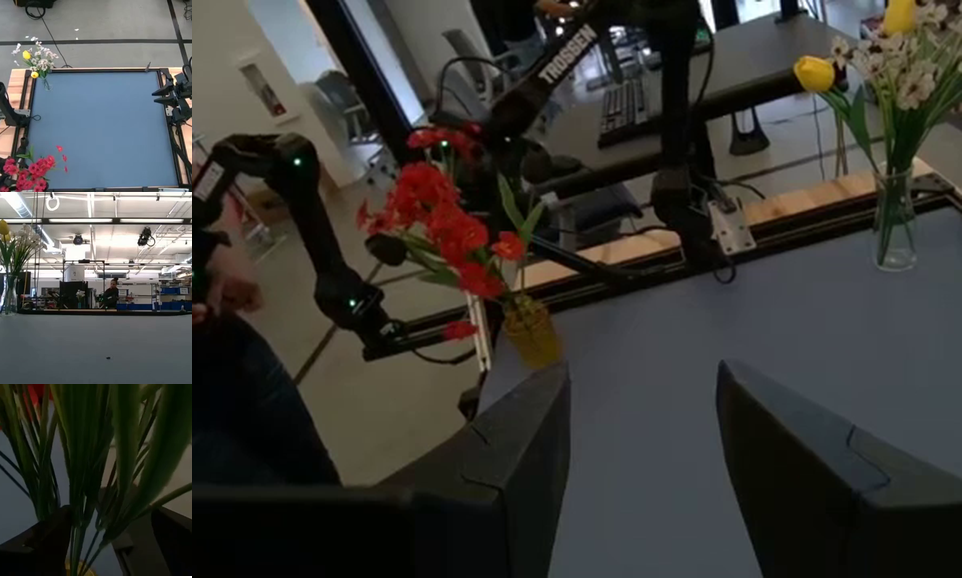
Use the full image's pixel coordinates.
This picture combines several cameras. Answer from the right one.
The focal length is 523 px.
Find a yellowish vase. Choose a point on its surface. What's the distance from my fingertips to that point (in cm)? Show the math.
Where the fingertips would meet: at (649, 378), depth ≈ 10.9 cm
Yellowish vase: at (530, 331), depth ≈ 75.6 cm
Forward = object depth − fingertip depth = 75.6 − 10.9 = 64.7 cm
Right of the fingertips ≈ -10.9 cm
Down from the fingertips ≈ 4.1 cm
Distance = √(forward² + right² + down²) = √(64.7² + (-10.9)² + 4.1²) = 65.7 cm
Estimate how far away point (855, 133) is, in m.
0.615
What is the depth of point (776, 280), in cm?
76.6
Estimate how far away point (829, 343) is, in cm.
63.6
